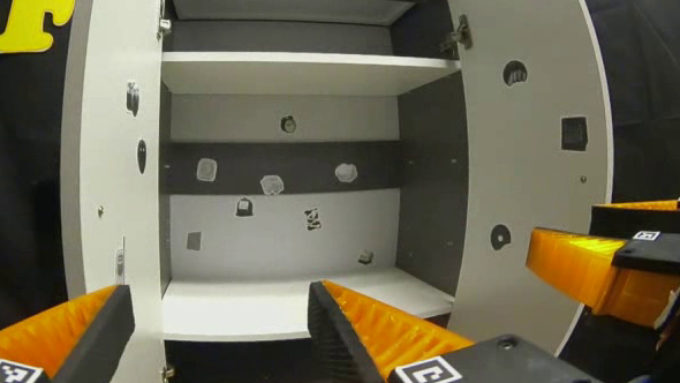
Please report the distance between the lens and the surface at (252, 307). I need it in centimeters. approx. 60.6 centimeters
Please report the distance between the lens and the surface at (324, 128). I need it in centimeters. approx. 77.4 centimeters
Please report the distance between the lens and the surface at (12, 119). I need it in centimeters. approx. 61.5 centimeters
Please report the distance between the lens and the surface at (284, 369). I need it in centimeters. approx. 65.5 centimeters
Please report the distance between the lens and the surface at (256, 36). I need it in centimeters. approx. 70.9 centimeters
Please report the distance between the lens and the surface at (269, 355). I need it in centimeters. approx. 69.5 centimeters
